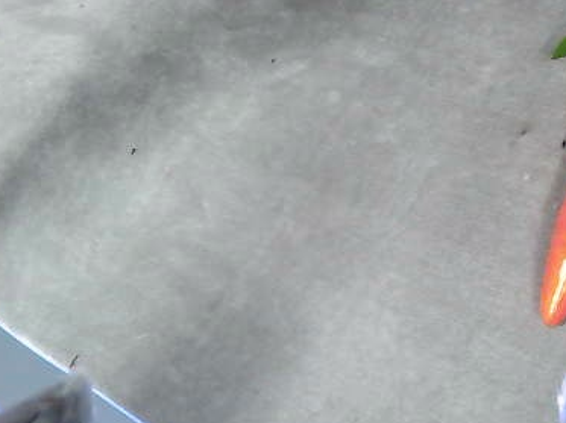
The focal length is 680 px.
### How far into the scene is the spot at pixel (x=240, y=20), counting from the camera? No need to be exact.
From the viewpoint of this photo, the spot at pixel (x=240, y=20) is 53 centimetres away.

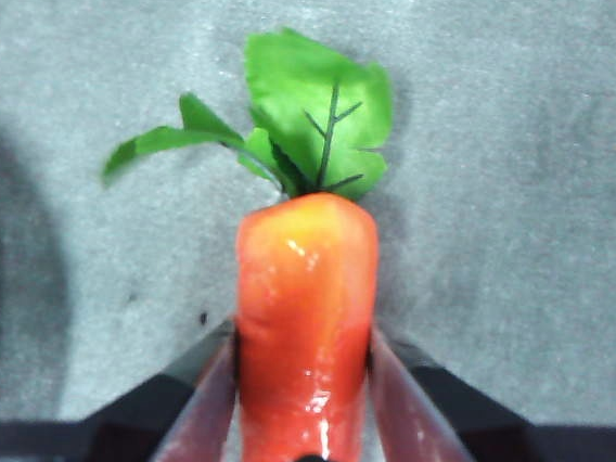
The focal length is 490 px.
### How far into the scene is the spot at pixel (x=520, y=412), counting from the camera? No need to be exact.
From the viewpoint of this photo, the spot at pixel (x=520, y=412) is 14 centimetres away.

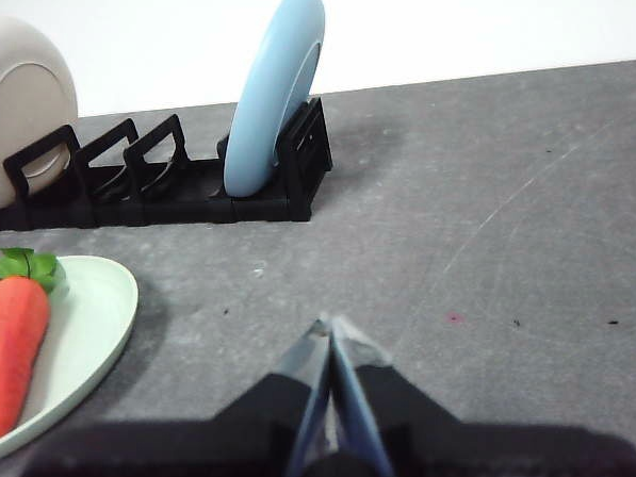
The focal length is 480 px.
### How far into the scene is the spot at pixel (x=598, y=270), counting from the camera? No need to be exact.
From the viewpoint of this photo, the spot at pixel (x=598, y=270) is 31 centimetres away.

